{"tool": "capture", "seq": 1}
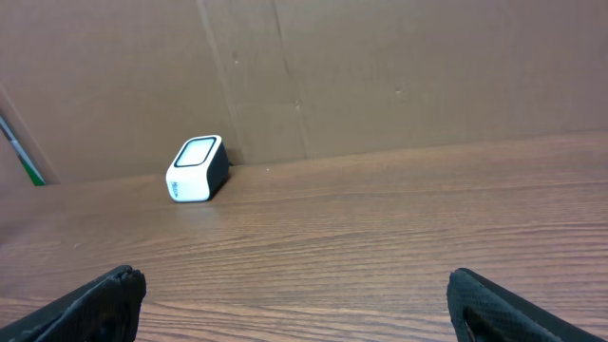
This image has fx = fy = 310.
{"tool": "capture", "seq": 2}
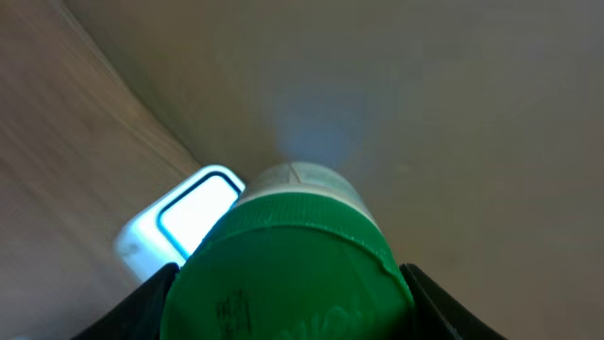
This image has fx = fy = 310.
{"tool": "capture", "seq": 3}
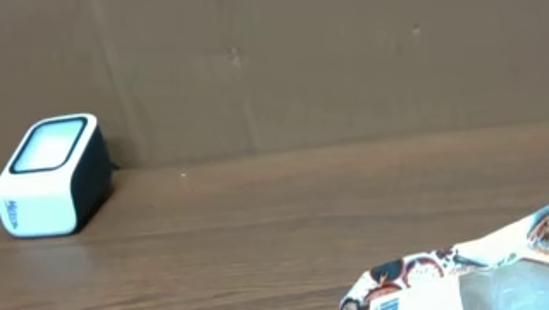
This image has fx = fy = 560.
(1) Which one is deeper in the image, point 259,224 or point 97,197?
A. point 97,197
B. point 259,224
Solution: A.
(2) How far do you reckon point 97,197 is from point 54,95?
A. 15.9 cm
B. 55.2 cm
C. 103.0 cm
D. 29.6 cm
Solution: A.
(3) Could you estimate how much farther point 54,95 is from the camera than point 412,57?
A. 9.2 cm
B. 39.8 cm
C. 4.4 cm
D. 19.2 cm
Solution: A.
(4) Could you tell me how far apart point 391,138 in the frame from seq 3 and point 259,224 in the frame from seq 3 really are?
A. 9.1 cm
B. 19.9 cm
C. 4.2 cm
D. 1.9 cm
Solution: B.
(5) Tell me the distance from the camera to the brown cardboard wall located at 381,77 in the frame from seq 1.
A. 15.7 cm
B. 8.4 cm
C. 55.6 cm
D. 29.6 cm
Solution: C.
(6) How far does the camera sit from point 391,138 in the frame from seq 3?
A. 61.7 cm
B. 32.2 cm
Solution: A.
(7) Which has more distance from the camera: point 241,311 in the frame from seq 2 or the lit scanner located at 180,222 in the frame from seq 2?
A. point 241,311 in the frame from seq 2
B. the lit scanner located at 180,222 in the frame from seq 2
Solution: B.
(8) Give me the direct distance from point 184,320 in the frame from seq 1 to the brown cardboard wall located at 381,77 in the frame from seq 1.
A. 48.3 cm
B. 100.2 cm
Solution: A.
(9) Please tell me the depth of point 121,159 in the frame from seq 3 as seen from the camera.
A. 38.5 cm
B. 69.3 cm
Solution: B.
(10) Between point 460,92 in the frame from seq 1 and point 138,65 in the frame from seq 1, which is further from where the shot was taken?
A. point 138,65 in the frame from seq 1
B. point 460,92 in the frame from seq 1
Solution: A.
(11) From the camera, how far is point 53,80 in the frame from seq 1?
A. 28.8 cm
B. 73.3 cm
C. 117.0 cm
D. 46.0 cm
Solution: B.
